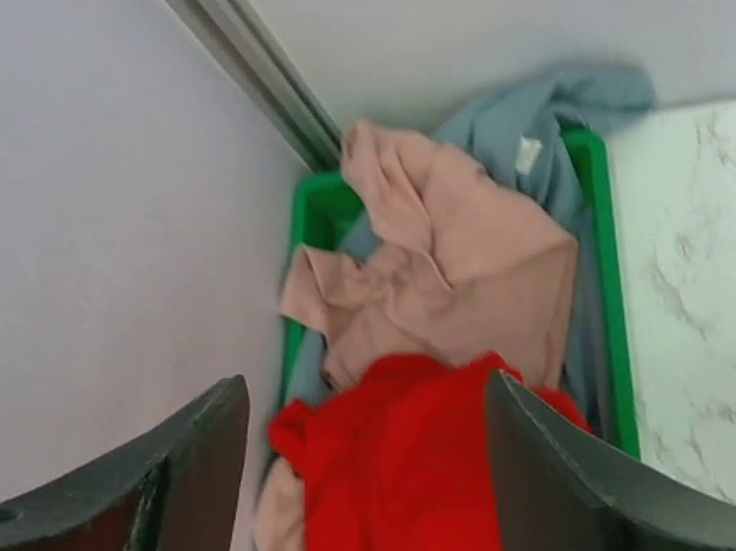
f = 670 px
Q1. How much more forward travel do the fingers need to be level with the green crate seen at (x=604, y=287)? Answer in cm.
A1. Approx. 21.6 centimeters.

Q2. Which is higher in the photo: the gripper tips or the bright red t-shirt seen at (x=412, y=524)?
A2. In the photo, the gripper tips appear higher than the bright red t-shirt seen at (x=412, y=524).

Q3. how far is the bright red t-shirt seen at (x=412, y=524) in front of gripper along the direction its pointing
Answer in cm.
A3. Still 6.3 centimeters.

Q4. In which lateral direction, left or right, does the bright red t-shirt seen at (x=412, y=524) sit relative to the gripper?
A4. Right, that's it.

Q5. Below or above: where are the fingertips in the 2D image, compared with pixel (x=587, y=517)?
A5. In the 2D image, the fingertips are above pixel (x=587, y=517).

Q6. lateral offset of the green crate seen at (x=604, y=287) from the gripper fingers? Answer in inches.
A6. Best guess: 6.3 inches right.

